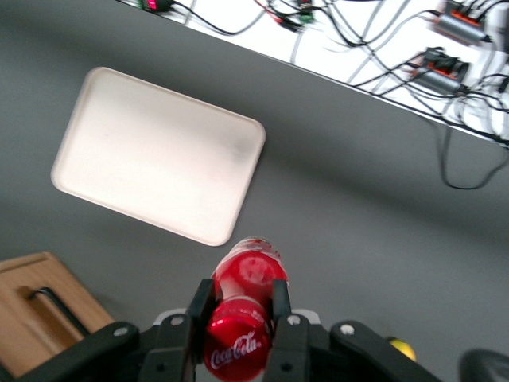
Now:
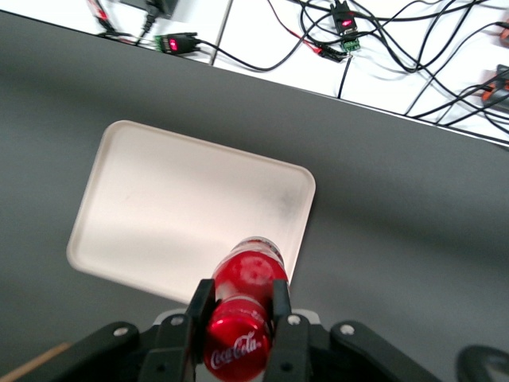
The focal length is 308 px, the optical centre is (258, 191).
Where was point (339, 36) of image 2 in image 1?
[297, 9]
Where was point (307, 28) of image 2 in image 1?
[271, 0]
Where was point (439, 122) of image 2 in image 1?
[373, 91]
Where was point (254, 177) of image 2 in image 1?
[214, 126]
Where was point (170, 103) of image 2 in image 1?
[147, 56]
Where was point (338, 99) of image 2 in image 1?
[291, 64]
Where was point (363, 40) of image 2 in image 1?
[317, 15]
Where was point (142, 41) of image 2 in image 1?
out of view
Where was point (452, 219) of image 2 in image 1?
[373, 173]
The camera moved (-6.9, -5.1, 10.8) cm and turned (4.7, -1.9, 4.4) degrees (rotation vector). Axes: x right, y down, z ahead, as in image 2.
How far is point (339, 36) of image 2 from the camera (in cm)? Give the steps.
Same point in image 1: (297, 9)
Lens distortion: small
Without the rotation = (297, 9) rotated by (-4.7, 1.9, -4.4) degrees = (293, 38)
Disparity in x = 293 - 339 = -46 px
Pixels from centre = 293 - 258 = 35 px
Depth = (focal length · move right - pixels from centre · move ahead) / disparity = (308 · (-6.9) - 35 · 10.8) / (-46) = (-2125.2 - 378) / (-46) = -2503.2 / (-46) = 54.4 cm
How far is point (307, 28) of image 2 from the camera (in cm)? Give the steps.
Same point in image 1: (271, 0)
Lens distortion: small
Without the rotation = (271, 0) rotated by (-4.7, 1.9, -4.4) degrees = (267, 32)
Disparity in x = 267 - 307 = -40 px
Pixels from centre = 267 - 258 = 9 px
Depth = (focal length · move right - pixels from centre · move ahead) / disparity = (308 · (-6.9) - 9 · 10.8) / (-40) = (-2125.2 - 97.2) / (-40) = -2222.4 / (-40) = 55.6 cm
